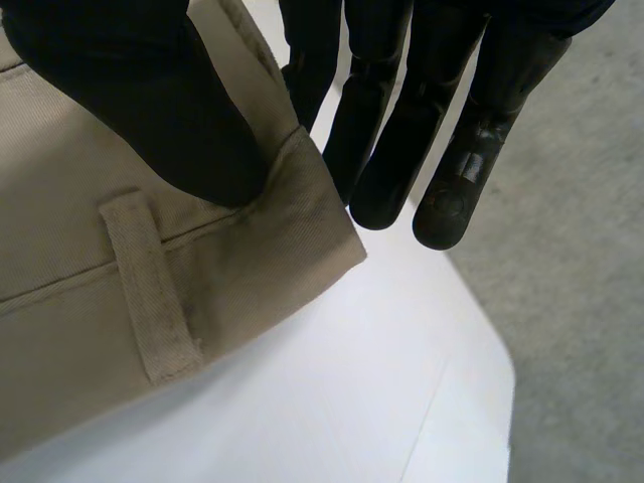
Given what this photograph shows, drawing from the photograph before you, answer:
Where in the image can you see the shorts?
(102,303)

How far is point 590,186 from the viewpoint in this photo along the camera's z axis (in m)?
0.483

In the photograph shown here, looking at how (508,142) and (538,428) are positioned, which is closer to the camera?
(508,142)

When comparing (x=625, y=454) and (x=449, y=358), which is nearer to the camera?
(x=449, y=358)

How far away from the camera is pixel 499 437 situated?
1.427 feet

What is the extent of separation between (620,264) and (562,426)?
0.872 feet

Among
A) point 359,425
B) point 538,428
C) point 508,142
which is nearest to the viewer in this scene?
point 359,425

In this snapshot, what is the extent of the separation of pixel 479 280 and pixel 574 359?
16.6 centimetres

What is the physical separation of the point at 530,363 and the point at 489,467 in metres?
0.242

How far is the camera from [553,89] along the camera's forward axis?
0.471 metres

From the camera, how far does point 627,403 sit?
53.4cm

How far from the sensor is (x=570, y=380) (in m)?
0.561

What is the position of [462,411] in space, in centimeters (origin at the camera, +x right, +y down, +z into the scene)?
(14.7, 17.7, 40.2)

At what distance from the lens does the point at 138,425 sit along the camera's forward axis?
0.183 metres

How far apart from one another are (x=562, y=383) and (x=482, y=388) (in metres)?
0.196

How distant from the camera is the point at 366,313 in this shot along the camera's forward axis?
1.181 feet

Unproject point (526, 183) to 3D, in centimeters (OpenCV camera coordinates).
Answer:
(27.2, -7.1, 51.5)

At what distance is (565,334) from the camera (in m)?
0.546
